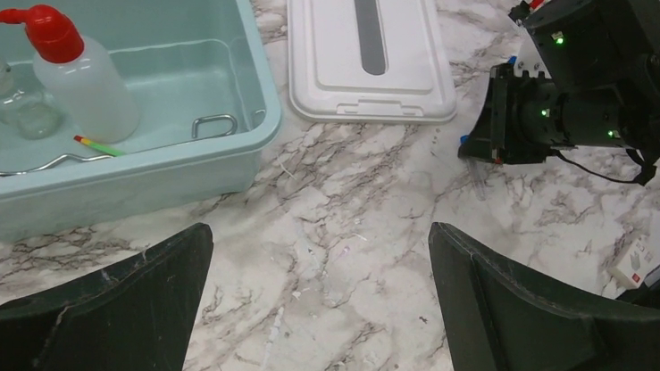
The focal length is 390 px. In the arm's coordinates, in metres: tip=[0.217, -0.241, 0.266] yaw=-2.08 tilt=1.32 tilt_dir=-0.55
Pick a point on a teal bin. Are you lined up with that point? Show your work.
Teal bin: at (227, 156)
Spot straight below the gripper: (287, 314)
Gap right in the image ≈ -0.056 m
Gap up in the image ≈ 0.091 m
Image right, in the arm's axes = (cos(yaw), sin(yaw)) = (cos(-2.08), sin(-2.08)) = (-0.487, -0.873)
Image up, in the arm's axes = (-sin(yaw), cos(yaw)) = (0.873, -0.487)
Move = gap right × image right + gap up × image up = -0.056 × (-0.487, -0.873) + 0.091 × (0.873, -0.487) = (0.107, 0.005) m
Goal = tip + move = (0.217, -0.241) + (0.107, 0.005) = (0.324, -0.236) m
Length of the move = √(0.107² + 0.005²) = 0.107 m
Lined up (within 0.02 m)? 0.107 ≥ 0.02, so no
